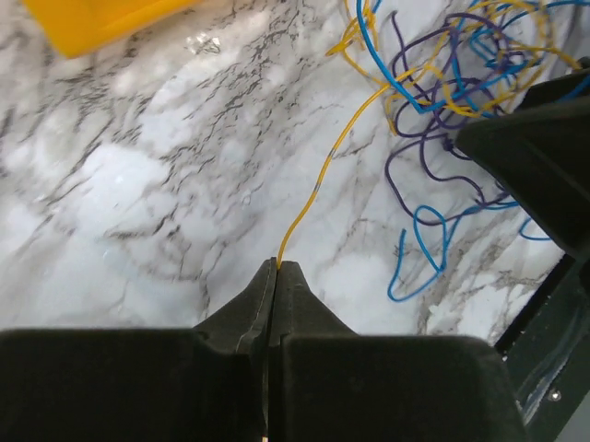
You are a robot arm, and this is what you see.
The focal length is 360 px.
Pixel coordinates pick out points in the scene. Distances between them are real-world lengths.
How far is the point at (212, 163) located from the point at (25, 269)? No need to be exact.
The distance is about 3 inches.
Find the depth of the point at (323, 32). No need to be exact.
The camera is 7 inches from the point at (323, 32).
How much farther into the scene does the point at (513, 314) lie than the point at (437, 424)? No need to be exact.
About 10 inches further away.
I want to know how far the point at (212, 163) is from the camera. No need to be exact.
Roughly 7 inches.
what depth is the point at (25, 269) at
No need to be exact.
About 6 inches from the camera.
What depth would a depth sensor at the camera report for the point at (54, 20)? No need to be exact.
Estimated at 4 inches.
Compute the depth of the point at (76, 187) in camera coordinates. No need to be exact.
Estimated at 6 inches.
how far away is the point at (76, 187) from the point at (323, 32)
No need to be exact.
My estimate is 5 inches.
